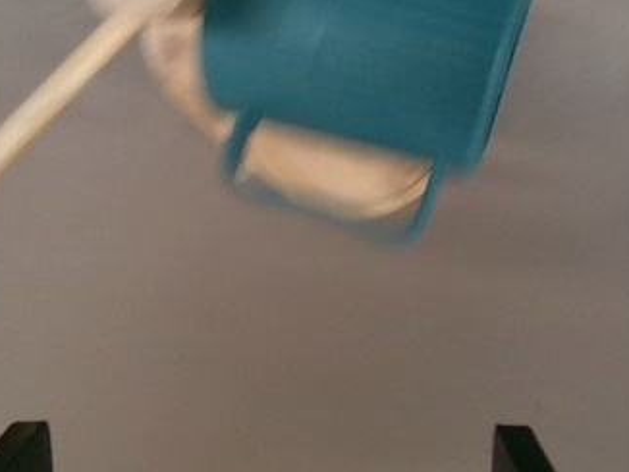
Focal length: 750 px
Estimate the distance from the camera to the spot at pixel (126, 307). Report lengths in centimetres.
=> 51.1
Which is closer to where the photo was taken from, the spot at pixel (27, 291) or the spot at pixel (355, 122)?
=> spot at pixel (355, 122)
Tell me the distance from the viewpoint to the spot at pixel (599, 120). Report lengths in centimetres.
=> 50.1
how far away is the spot at pixel (224, 386) from the camera in this shot
Report lengths in centimetres.
=> 53.4
